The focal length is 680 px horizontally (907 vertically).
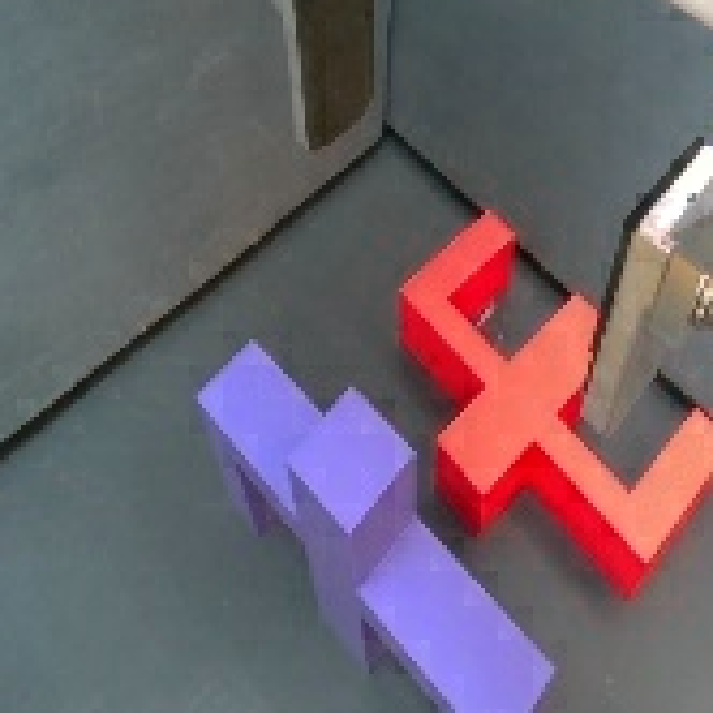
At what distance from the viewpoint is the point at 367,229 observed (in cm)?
41.1

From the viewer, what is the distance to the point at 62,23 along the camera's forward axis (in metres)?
0.350

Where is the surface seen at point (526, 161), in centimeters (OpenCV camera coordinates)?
(9.9, -8.6, 38.6)

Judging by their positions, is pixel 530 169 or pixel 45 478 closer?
pixel 45 478

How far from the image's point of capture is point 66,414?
1.186 feet

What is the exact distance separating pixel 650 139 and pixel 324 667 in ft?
0.844

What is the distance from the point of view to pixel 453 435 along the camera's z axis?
30.3 centimetres

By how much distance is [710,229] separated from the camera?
9.9cm

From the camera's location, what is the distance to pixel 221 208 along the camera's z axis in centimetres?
39.2

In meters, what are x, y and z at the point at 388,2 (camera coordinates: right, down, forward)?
(0.022, -0.174, 0.441)

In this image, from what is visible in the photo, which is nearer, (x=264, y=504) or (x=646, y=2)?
(x=264, y=504)

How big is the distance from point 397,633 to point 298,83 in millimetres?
136

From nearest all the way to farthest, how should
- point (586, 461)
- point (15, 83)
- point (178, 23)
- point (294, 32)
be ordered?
point (294, 32) < point (586, 461) < point (15, 83) < point (178, 23)

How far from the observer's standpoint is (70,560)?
0.322 metres

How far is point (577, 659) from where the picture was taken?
0.281m

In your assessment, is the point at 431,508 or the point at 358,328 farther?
the point at 358,328

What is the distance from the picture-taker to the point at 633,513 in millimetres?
278

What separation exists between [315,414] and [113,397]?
0.147m

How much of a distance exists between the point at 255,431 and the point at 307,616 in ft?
0.246

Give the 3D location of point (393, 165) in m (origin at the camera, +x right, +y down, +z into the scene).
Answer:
(0.024, -0.093, 0.436)

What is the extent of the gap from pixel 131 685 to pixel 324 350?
154mm

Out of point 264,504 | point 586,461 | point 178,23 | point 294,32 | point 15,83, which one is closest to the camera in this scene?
point 294,32

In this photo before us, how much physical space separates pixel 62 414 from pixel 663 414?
1.022ft
